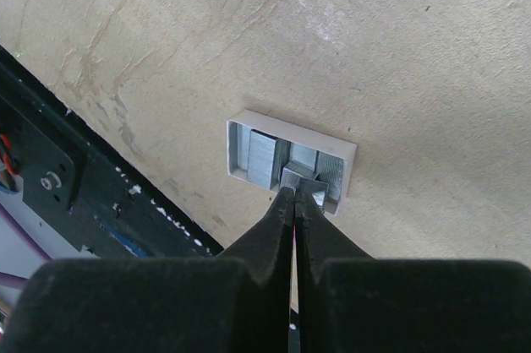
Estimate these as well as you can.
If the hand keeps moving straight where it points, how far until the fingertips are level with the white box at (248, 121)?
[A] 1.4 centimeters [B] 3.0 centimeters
[B] 3.0 centimeters
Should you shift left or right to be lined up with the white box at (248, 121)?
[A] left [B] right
[A] left
